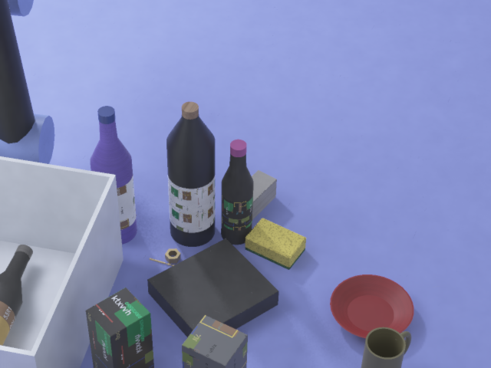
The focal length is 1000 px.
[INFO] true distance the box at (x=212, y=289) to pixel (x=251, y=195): 0.2m.
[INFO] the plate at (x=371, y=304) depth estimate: 1.8m.
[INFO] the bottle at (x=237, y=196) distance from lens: 1.8m.
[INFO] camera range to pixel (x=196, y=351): 1.5m.
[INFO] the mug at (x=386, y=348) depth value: 1.7m.
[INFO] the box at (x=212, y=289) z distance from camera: 1.8m.
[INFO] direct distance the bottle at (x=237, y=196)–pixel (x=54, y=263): 0.4m.
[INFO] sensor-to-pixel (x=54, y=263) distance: 1.9m.
